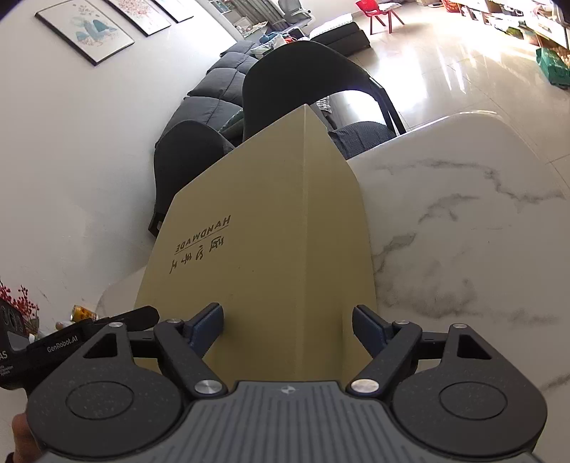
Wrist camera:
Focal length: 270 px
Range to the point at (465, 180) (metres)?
0.242
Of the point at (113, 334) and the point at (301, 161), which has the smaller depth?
point at (113, 334)
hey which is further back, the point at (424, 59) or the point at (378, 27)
point at (378, 27)
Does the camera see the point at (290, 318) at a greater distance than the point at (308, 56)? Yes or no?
No.
